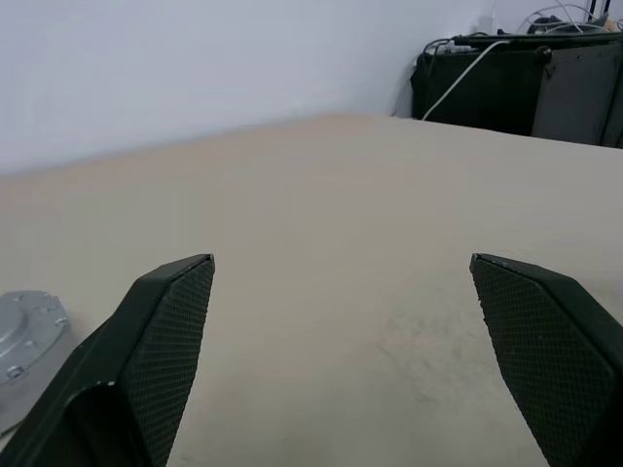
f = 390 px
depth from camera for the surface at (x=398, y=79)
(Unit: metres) It's roughly 1.043 m from the lens.
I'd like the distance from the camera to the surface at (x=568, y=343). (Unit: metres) 0.066 m or so.
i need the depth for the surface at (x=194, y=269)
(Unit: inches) Roughly 3.4 in from the viewpoint.
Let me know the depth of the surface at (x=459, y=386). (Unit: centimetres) That's 19.0 cm.
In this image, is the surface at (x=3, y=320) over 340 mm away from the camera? Nope
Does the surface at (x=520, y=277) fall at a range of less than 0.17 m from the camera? Yep
